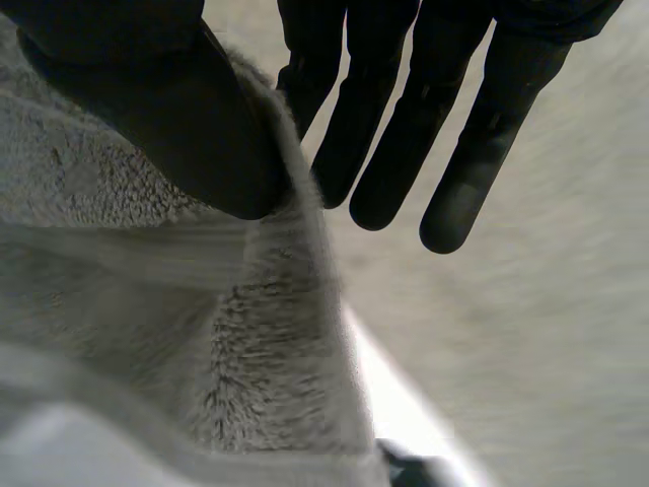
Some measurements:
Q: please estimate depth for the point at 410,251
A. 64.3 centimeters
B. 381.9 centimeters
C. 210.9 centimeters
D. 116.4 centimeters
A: A. 64.3 centimeters
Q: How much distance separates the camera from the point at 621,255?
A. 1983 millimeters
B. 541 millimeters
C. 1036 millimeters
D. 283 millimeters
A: B. 541 millimeters
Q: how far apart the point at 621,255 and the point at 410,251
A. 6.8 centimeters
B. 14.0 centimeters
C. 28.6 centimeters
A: C. 28.6 centimeters
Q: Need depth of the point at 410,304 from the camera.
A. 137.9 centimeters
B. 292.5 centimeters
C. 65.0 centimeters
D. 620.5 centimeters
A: C. 65.0 centimeters
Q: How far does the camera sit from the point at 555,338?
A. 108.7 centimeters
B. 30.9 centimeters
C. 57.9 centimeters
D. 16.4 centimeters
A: C. 57.9 centimeters
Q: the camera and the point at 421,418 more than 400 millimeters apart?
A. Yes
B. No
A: A. Yes
